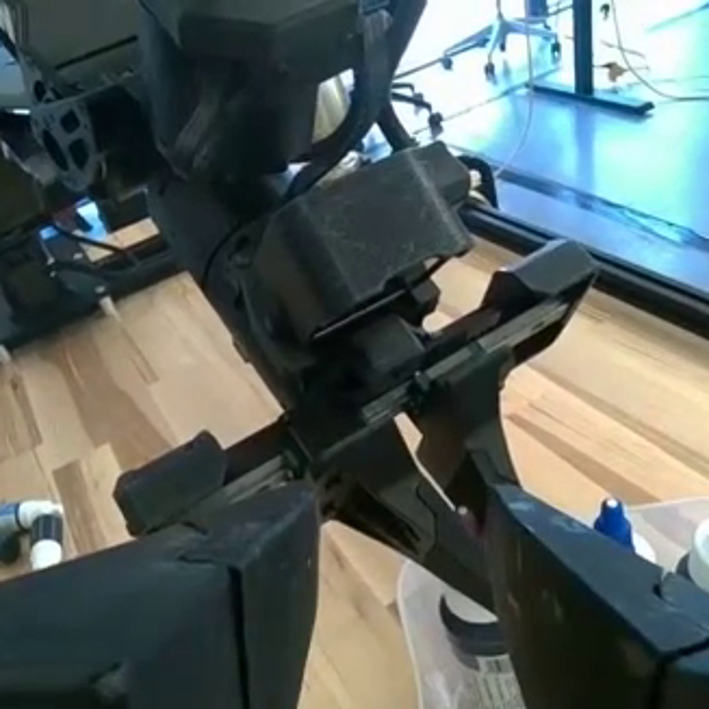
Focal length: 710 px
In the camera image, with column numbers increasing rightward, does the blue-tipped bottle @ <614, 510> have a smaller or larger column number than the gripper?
Larger
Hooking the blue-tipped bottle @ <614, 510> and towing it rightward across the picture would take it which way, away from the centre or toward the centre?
Away from the centre
